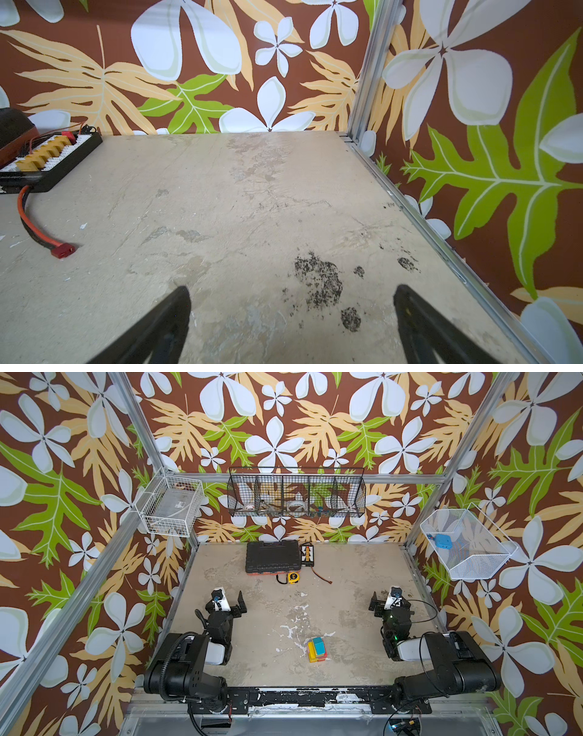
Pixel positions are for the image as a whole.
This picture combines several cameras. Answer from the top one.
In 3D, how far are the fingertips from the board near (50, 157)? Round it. Around 42 centimeters to the board near (50, 157).
